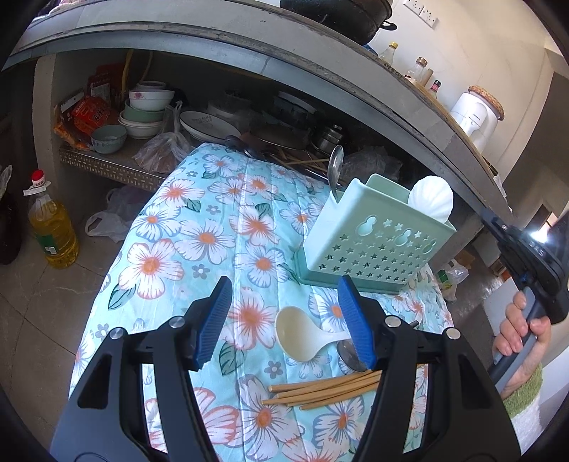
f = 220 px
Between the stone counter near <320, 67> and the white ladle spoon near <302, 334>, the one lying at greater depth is the stone counter.
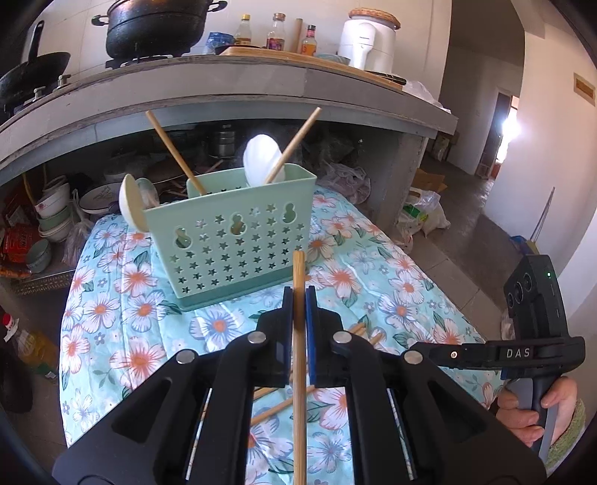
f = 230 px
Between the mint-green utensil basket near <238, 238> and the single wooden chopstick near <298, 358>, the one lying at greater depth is the mint-green utensil basket.
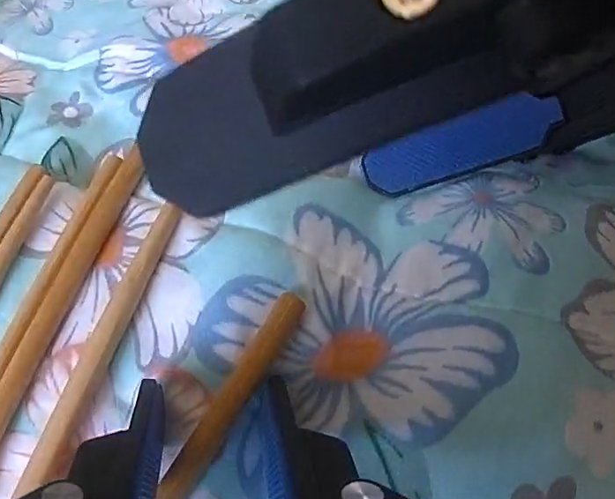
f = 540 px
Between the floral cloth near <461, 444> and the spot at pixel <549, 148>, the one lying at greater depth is the spot at pixel <549, 148>.
